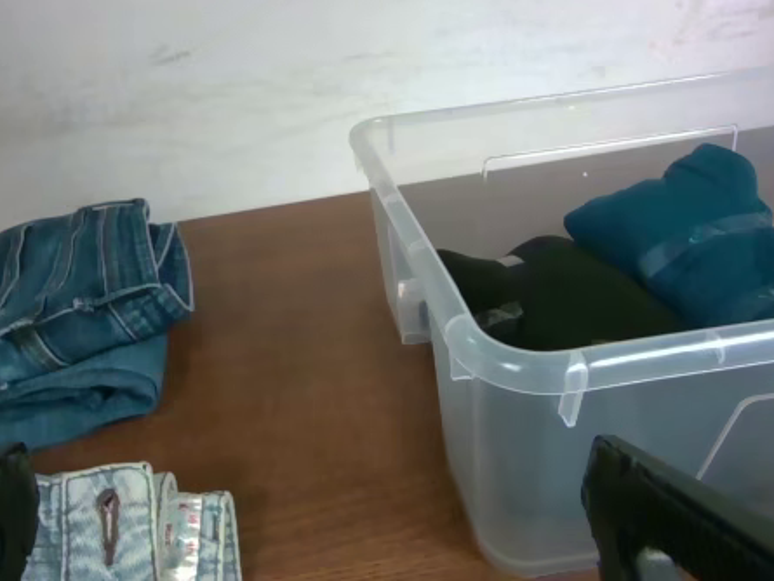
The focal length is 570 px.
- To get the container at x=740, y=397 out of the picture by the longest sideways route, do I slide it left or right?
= left
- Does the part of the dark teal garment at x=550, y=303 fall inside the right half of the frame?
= yes
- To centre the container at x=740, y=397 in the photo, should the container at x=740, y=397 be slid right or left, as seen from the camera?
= left
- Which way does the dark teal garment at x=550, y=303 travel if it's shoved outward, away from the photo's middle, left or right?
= right
